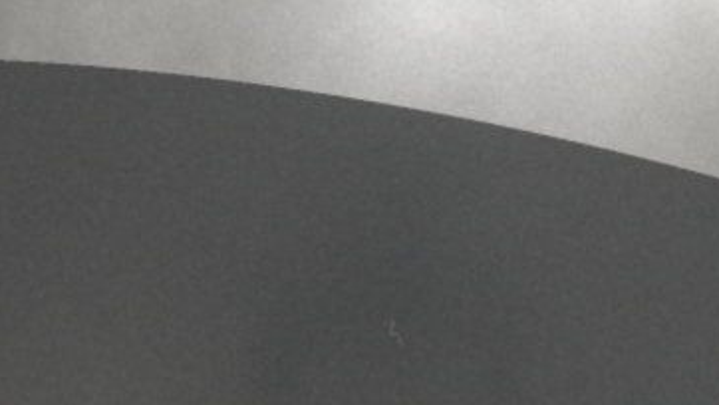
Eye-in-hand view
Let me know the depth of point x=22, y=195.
0.125 meters

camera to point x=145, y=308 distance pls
0.124 meters

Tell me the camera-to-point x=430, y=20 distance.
0.110 meters

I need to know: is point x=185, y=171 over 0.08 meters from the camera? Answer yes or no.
yes

